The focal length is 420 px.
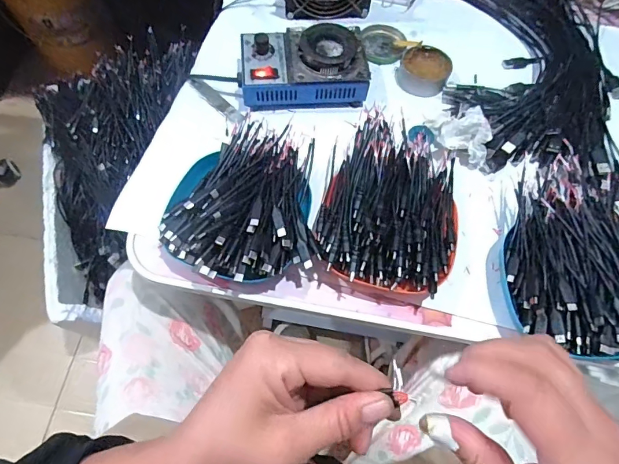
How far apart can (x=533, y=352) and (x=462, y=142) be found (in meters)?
0.33

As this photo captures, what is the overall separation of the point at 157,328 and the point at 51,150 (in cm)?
53.6

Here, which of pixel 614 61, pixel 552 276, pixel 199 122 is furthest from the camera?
pixel 614 61

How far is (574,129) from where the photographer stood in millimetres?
496

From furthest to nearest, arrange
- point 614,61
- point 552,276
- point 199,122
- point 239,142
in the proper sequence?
point 614,61, point 199,122, point 239,142, point 552,276

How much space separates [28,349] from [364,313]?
80.9cm

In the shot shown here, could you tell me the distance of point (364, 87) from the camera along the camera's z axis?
50.5 centimetres

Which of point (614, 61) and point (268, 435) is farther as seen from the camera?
point (614, 61)

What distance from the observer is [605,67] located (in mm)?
561

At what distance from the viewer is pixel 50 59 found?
119.2 centimetres

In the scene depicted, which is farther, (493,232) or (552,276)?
(493,232)

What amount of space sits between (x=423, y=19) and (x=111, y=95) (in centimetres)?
56.7

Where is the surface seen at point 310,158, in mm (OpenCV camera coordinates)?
(1, -78, 447)

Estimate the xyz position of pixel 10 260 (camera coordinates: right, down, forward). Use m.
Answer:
(-0.806, 0.077, 1.137)

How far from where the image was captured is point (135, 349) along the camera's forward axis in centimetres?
47.9

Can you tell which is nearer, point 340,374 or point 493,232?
point 340,374

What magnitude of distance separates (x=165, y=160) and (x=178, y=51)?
454 millimetres

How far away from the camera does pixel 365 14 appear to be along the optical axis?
598 millimetres

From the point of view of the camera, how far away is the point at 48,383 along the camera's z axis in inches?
34.41

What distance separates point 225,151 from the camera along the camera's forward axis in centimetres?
43.2

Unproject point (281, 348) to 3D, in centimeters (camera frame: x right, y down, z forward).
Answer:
(-1.4, 5.9, 21.3)

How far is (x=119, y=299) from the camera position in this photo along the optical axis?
49.8cm

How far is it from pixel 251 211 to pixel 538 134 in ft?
1.16
